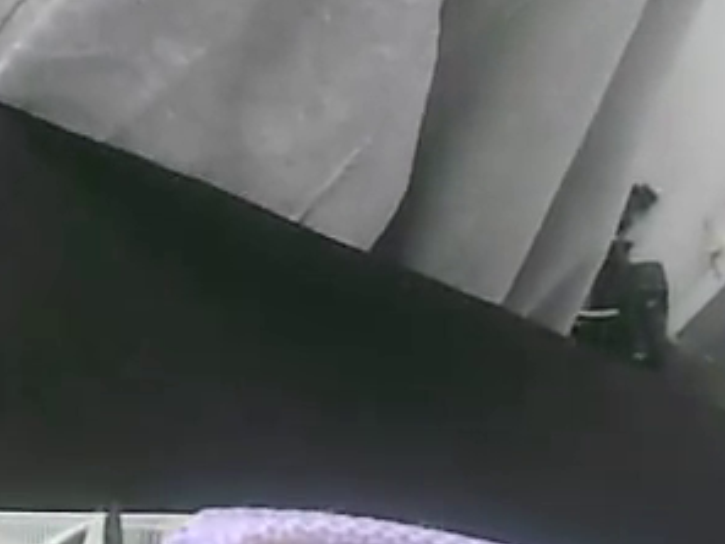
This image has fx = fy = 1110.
Input: In terms of depth, which comes first from the camera: point (451, 123) or point (74, 187)?
Output: Point (451, 123) and point (74, 187) differ in depth, and the closer of them is point (74, 187).
Input: At what distance from the camera does point (412, 483) appear in cm? Roughly is fine.
Output: The distance from the camera to point (412, 483) is 39 cm.
Input: In three-dimensional space, how far apart are point (243, 138) and point (74, 187) in cm? Roughly is fine.
Output: Measured in 3D, the distance from point (243, 138) to point (74, 187) is 9 cm.
Input: Compute the depth difference, point (691, 417) minus point (593, 535). (in cm) Roughly is fine.
Output: Subtracting the depth of point (593, 535) from that of point (691, 417) gives 8 cm.
Input: What distance is point (243, 138) from the camera at in cm? Roughly is fine.
Output: Point (243, 138) has a depth from the camera of 50 cm.
Input: So how far is point (280, 79) from point (593, 535) in cm? Roughly is fine.
Output: The estimated distance from point (593, 535) to point (280, 79) is 23 cm.
Input: For this image, determine the depth of point (280, 79). (in cm) Roughly is fine.
Output: The depth at point (280, 79) is 49 cm.
